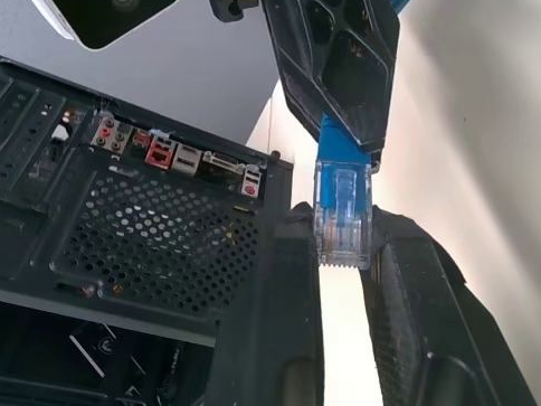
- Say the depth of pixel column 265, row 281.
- around 2.7 in
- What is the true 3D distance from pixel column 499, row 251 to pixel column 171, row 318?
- around 8.6 in
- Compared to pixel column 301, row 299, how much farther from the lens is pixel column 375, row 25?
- around 1.0 in
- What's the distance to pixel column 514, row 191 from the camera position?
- around 6.1 in
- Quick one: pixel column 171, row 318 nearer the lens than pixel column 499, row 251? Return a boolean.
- false
